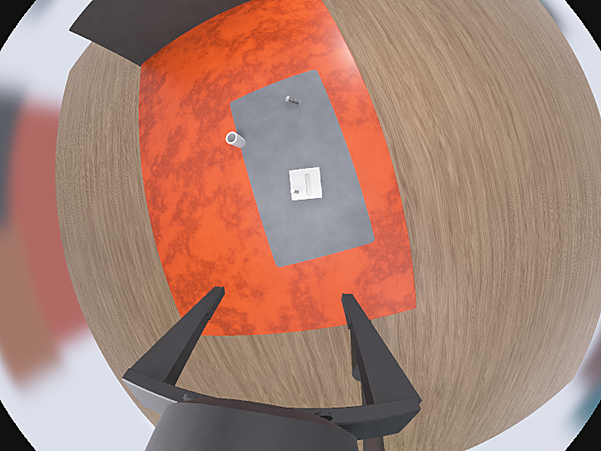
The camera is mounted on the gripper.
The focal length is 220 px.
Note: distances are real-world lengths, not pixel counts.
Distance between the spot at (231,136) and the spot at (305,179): 20.9 cm
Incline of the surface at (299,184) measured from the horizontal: 0°
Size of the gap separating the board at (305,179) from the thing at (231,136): 13.9 cm
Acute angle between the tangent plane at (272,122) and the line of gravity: 90°
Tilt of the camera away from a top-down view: 12°
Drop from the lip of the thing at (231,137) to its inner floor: 5.0 cm
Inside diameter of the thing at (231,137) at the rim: 2.3 cm
